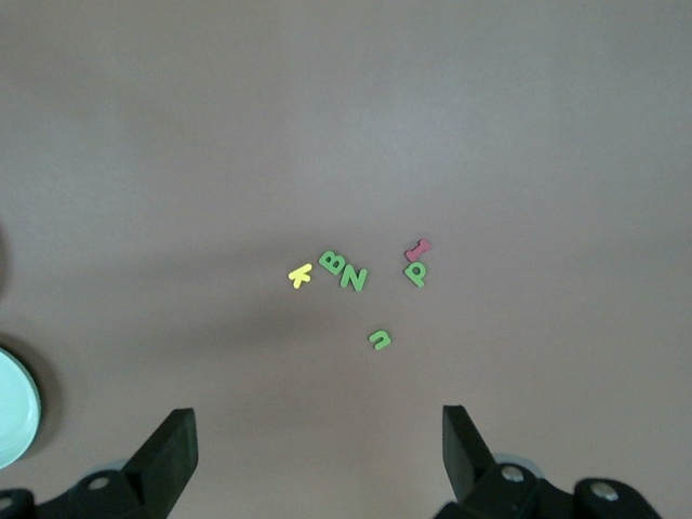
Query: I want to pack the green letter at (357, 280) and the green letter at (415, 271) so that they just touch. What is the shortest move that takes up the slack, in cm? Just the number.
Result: 5
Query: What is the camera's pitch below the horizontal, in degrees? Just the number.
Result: 80
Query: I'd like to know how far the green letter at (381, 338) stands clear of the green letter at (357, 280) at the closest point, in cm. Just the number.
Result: 6
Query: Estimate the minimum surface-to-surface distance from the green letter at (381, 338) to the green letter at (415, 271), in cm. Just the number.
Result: 8
